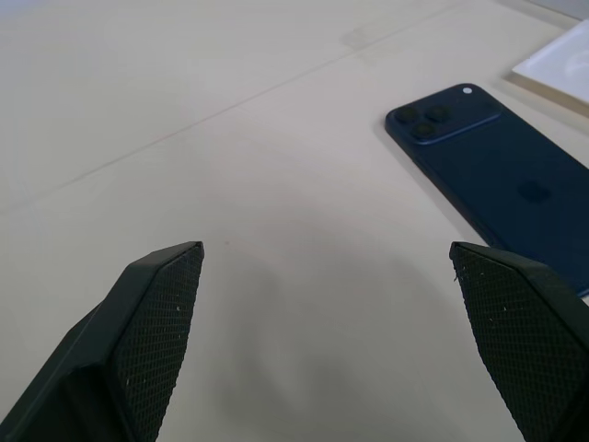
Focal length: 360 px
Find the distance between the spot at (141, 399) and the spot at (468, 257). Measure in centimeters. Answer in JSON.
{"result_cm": 8}
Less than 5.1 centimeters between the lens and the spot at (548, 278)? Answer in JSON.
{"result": false}
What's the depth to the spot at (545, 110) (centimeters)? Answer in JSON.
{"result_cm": 24}
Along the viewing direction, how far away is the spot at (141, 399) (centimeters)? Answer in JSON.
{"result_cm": 6}
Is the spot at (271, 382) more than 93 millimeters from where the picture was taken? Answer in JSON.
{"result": true}
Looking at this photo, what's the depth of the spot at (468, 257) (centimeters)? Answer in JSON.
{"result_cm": 9}
